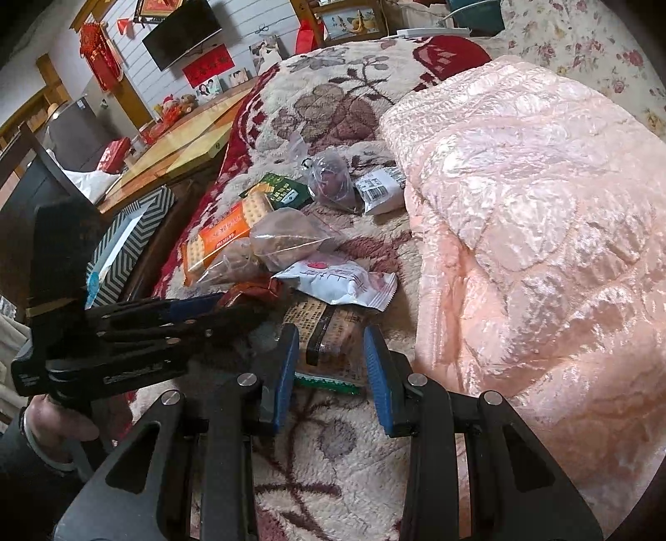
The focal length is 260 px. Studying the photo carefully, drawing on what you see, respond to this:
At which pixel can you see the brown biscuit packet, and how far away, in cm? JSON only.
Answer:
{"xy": [333, 328], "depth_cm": 14.8}

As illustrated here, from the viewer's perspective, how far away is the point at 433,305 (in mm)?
133

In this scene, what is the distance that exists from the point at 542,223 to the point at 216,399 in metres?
0.12

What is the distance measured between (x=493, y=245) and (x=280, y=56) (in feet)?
6.55

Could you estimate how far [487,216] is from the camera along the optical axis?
0.09 m

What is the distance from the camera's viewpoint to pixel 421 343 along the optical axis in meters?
0.13

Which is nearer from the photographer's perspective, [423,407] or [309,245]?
[423,407]

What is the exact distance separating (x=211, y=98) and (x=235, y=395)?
2347 mm

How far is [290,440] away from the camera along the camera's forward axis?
0.460ft

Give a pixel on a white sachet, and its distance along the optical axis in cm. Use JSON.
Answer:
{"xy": [336, 282], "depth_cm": 15.9}

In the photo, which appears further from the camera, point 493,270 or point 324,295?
point 324,295

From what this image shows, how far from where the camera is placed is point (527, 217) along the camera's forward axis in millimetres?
69

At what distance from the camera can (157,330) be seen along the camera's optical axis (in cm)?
11.6

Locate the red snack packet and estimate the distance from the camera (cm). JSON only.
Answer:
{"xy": [253, 291], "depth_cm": 17.3}

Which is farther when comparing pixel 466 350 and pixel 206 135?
pixel 206 135

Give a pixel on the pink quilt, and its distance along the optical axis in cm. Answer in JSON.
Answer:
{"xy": [541, 208], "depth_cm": 6.4}

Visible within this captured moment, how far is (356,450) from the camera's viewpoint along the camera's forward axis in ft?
0.42

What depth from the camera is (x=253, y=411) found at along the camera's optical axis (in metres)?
0.07

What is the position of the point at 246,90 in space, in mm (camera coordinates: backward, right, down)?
(-940, -396, -858)

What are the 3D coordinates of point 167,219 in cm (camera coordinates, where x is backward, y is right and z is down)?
(-36.2, -27.4, -8.8)

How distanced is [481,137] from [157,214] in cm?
44.8
